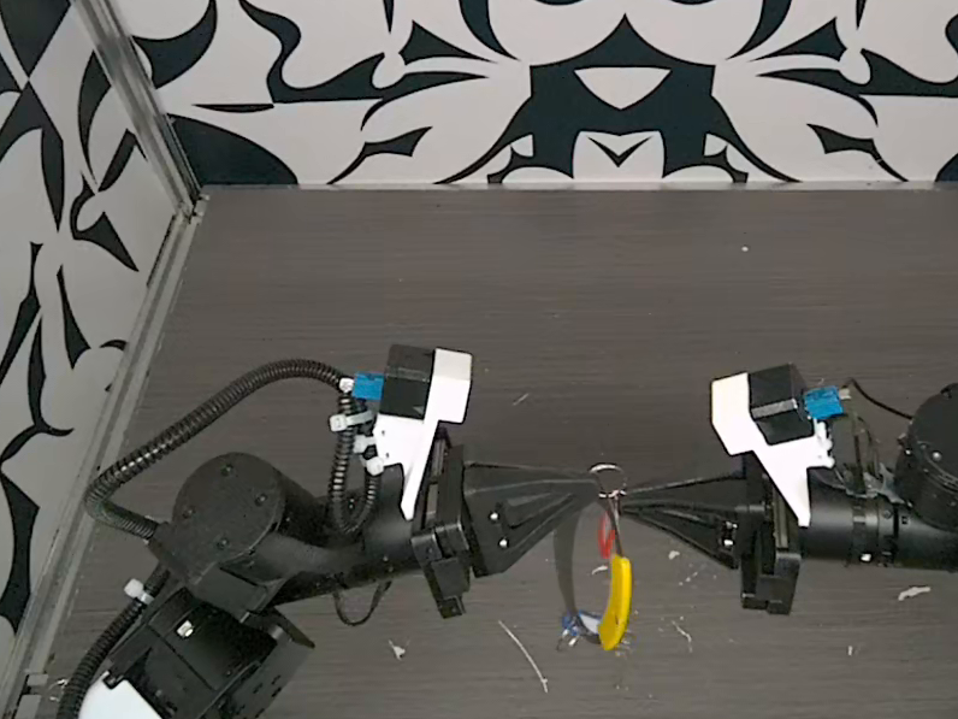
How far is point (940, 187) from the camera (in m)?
1.258
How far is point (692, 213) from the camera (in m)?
1.232
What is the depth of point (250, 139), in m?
1.217
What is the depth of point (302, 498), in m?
0.488
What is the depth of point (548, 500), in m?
0.545
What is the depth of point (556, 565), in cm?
62.6
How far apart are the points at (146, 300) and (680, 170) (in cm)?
72.4
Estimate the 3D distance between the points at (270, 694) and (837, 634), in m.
0.553
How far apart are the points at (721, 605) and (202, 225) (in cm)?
82.0
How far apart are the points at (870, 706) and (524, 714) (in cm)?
31.4
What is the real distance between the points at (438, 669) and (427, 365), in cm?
47.9
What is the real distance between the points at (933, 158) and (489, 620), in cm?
83.8
